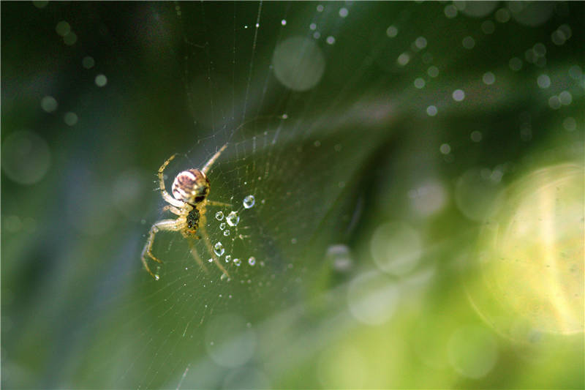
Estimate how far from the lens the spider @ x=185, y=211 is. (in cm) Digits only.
3.9
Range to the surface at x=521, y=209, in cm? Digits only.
4.5
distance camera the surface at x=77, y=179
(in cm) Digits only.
3.9
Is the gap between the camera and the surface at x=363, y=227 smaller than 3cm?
nope
